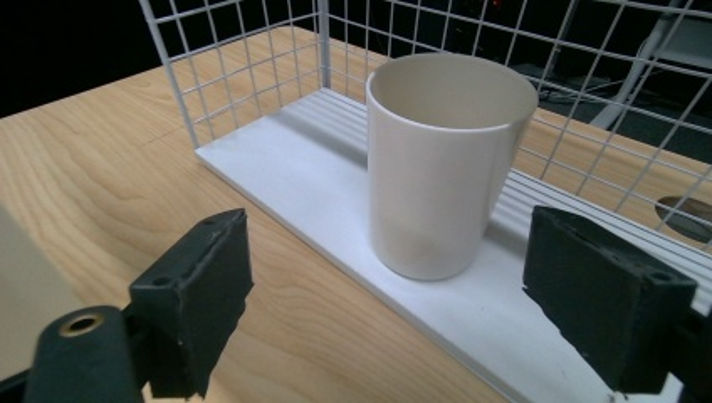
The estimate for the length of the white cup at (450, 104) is 0.116 m.
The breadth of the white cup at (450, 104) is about 0.062 m.
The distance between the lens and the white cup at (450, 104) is 0.196 m.
